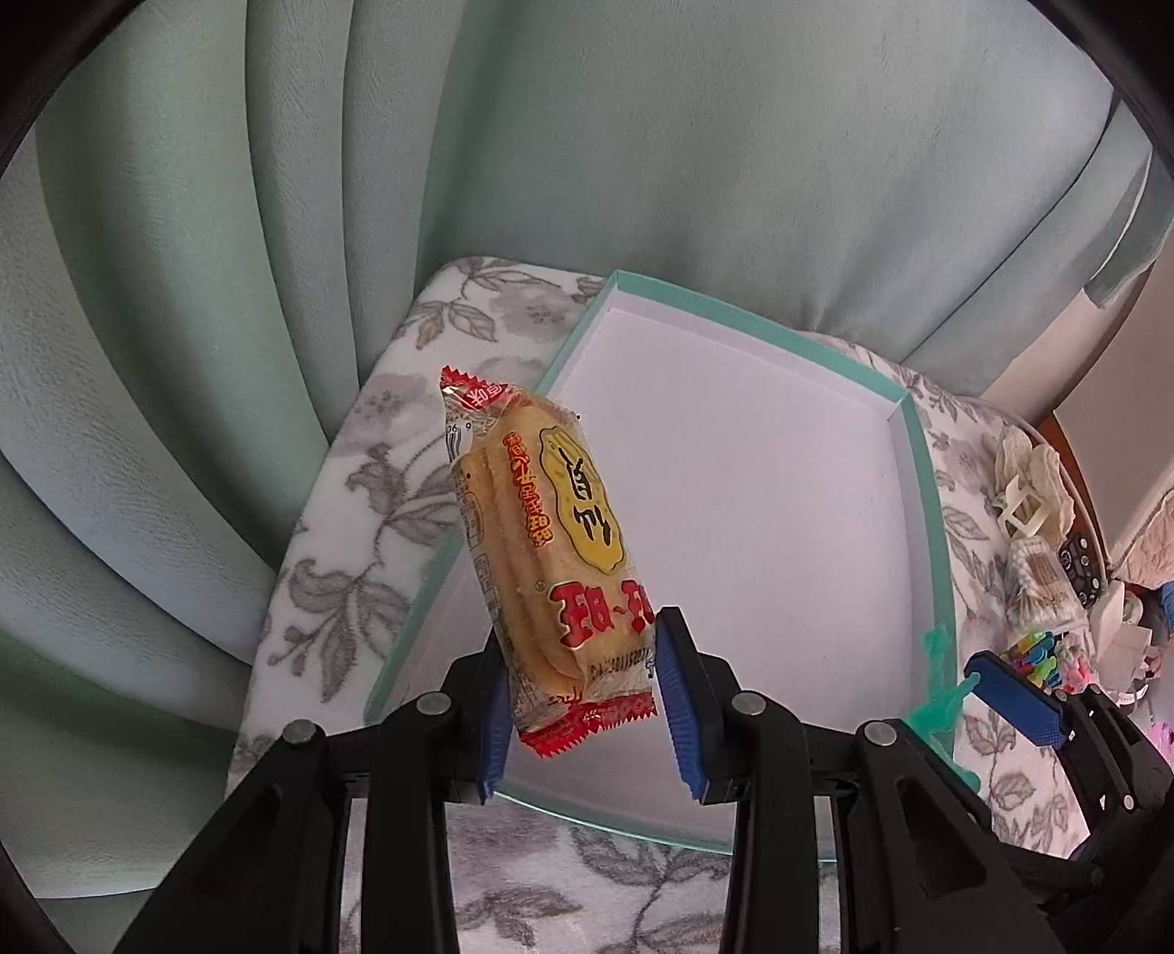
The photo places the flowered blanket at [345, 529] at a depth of 7 inches.
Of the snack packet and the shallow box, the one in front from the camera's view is the snack packet.
